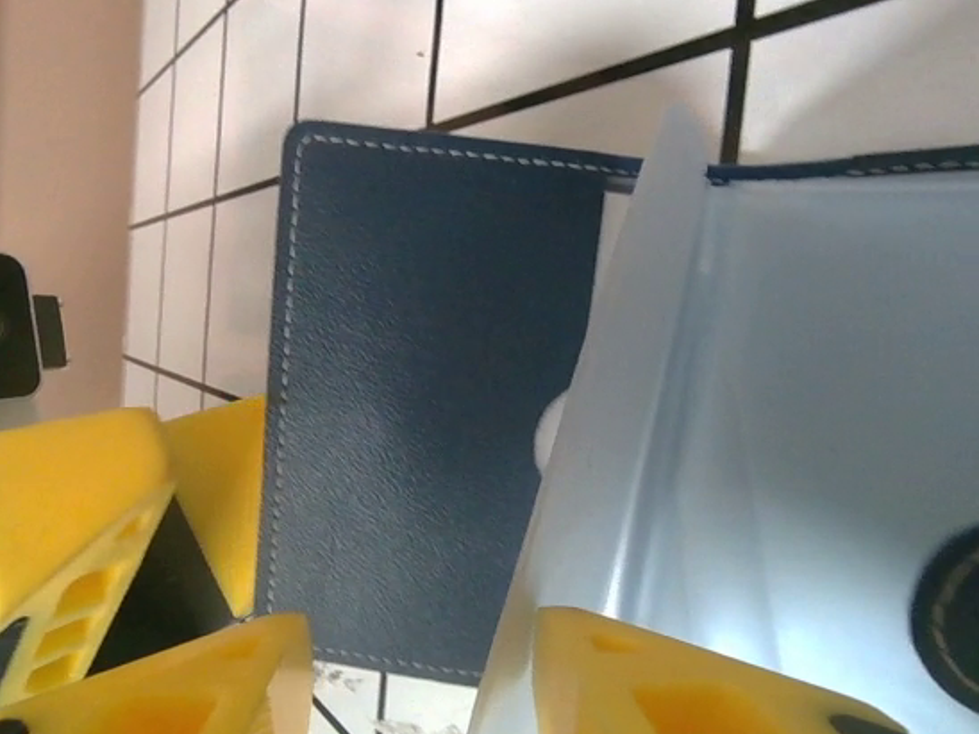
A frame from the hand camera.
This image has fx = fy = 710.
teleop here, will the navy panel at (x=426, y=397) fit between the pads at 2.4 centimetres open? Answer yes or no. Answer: no
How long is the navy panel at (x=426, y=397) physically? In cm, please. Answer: It's 9.9 centimetres long.
